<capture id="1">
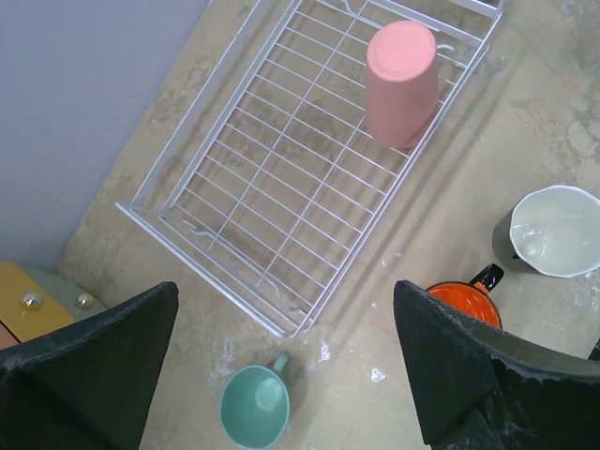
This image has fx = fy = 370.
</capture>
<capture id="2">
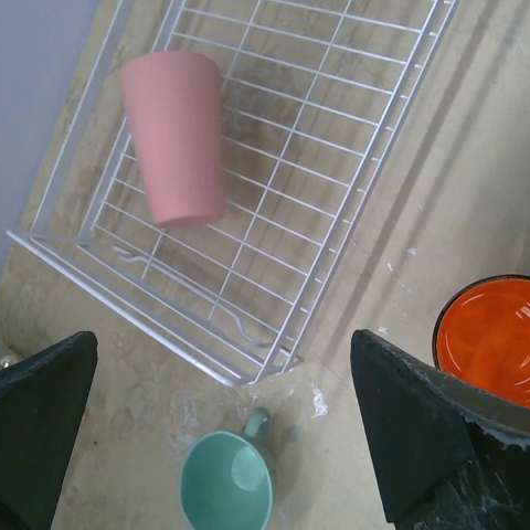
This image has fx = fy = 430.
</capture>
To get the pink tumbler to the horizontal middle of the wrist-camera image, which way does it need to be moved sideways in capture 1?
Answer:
Left.
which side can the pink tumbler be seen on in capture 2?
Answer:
Left.
